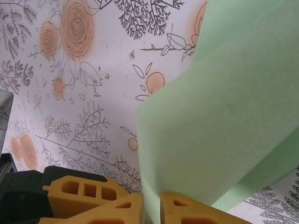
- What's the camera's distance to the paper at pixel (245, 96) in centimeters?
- 8.4cm
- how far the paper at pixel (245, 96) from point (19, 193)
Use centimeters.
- 12.3cm
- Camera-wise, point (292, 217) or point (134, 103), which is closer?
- Point (292, 217)
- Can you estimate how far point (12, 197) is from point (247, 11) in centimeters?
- 14.4cm
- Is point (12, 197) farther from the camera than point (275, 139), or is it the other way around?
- Point (12, 197)
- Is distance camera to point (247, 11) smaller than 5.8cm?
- No
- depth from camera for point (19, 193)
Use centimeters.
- 12.4cm
